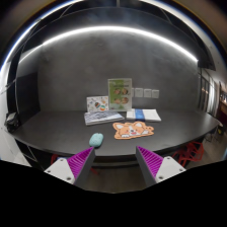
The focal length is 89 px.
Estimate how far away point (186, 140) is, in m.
0.407
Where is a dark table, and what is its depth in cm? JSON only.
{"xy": [61, 130], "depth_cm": 52.9}
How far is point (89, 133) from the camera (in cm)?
52.4
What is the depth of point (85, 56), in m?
0.719
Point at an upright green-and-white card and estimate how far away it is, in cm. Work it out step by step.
Pixel: (120, 94)
Opposite edges: (119, 78), (119, 110)
Apparent span = 110 - 78 = 32 px
True span ≈ 30.8 cm
Distance = focal length × true span / apparent span = 89 × 30.8 / 32 = 85.7 cm
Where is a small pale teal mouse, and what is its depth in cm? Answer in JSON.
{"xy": [96, 140], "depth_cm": 42.0}
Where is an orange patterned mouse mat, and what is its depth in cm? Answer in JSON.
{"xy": [132, 129], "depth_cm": 57.5}
